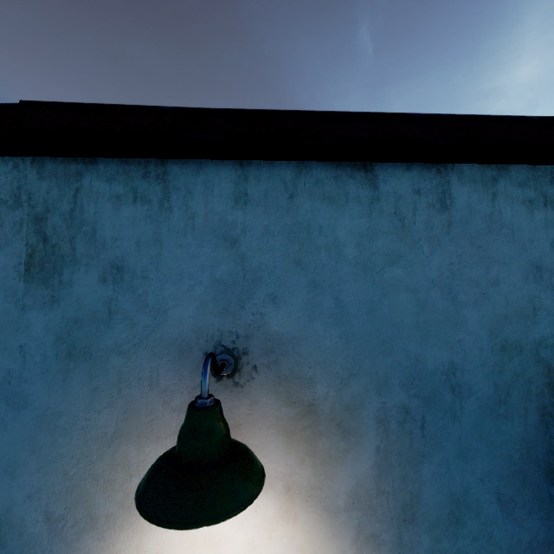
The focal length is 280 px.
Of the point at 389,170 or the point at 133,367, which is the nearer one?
the point at 133,367

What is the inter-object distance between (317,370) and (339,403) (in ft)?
0.74

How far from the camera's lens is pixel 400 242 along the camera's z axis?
1.67 m

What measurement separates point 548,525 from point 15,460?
9.85ft

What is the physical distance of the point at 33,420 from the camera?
4.94 feet

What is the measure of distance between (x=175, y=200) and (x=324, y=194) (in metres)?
0.88

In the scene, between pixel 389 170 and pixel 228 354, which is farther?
pixel 389 170

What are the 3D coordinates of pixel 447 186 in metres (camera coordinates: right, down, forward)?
(1.05, -0.56, 1.71)

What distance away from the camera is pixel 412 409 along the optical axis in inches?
63.1

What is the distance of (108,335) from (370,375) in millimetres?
1505

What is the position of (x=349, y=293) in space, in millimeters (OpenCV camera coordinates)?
(426, 99, 1632)

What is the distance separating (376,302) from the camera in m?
1.64

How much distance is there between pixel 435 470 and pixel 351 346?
2.78 ft

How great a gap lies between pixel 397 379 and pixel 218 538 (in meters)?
1.32

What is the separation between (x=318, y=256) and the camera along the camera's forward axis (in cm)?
164

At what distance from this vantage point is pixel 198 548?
4.92ft

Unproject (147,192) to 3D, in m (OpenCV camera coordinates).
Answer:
(-0.76, -0.49, 1.62)

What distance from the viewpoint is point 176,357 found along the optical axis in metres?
1.56

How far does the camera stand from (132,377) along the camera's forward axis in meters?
1.54

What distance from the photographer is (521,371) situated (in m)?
1.65
